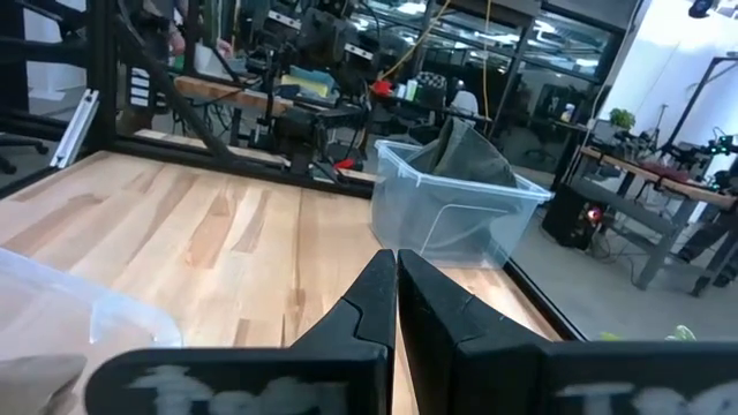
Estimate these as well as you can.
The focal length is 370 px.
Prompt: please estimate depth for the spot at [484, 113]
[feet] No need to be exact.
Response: 17

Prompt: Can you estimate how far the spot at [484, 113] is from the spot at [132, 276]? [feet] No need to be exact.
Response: 17

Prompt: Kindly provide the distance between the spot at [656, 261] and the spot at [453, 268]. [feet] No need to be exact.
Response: 11

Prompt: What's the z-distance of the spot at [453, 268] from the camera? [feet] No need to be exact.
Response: 2

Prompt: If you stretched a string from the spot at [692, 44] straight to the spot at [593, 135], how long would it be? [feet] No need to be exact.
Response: 5

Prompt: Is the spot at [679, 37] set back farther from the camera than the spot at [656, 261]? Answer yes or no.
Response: Yes

